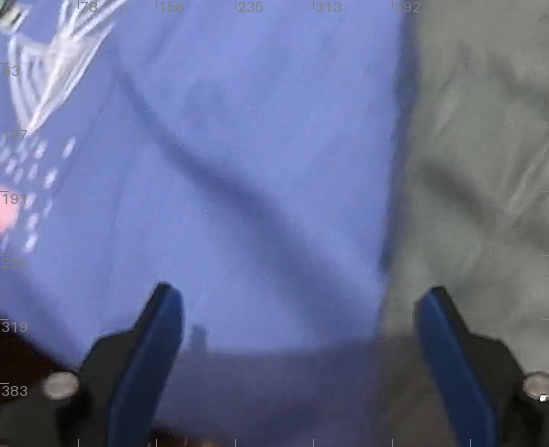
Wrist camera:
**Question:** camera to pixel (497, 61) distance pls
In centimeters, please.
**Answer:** 13.9 centimetres

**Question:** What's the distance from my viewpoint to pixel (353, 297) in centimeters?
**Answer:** 14.7 centimetres

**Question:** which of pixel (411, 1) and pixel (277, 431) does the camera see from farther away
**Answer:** pixel (411, 1)

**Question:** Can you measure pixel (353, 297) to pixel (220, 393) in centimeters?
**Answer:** 6.6 centimetres

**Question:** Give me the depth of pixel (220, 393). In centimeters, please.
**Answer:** 16.9 centimetres

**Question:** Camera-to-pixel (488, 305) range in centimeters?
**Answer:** 11.3 centimetres

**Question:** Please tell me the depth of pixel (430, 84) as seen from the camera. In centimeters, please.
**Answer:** 14.3 centimetres

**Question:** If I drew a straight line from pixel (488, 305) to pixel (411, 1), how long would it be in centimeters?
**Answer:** 15.6 centimetres

